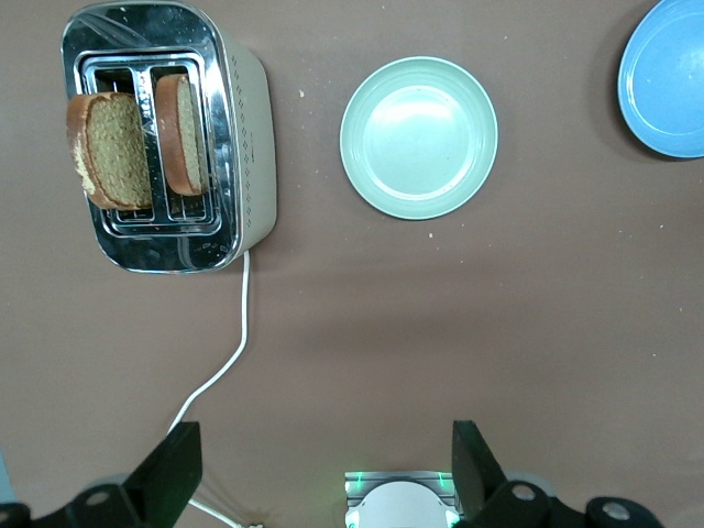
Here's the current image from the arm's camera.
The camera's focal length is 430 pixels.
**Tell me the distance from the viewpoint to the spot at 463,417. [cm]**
66.2 cm

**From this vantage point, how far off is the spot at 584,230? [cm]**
58.1 cm

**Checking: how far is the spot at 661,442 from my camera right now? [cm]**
66.0 cm

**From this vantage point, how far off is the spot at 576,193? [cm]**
56.8 cm

